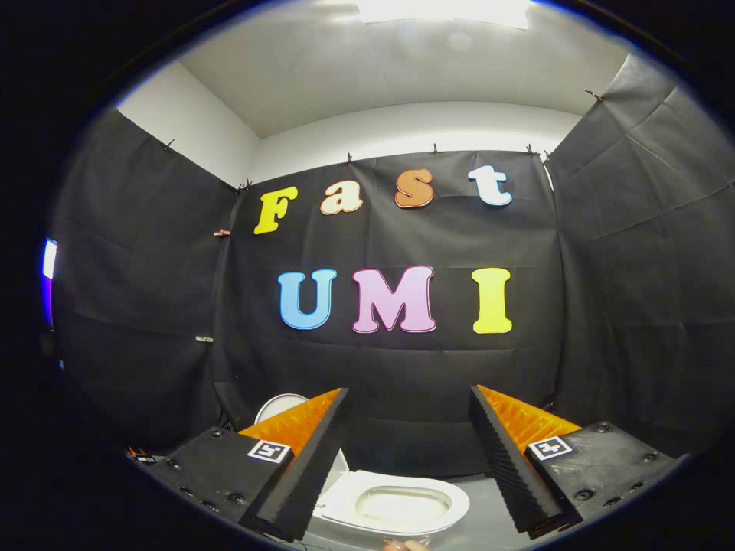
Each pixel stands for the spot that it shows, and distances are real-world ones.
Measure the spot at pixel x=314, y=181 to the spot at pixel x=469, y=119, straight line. 159.1 centimeters
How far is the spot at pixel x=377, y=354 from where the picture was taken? 98.5 centimeters
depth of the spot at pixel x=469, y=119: 174.4 centimeters
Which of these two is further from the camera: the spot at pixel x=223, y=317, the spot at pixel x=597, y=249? the spot at pixel x=223, y=317
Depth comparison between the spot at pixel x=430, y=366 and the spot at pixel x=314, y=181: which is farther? the spot at pixel x=314, y=181
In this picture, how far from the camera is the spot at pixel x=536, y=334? 84.1 centimeters
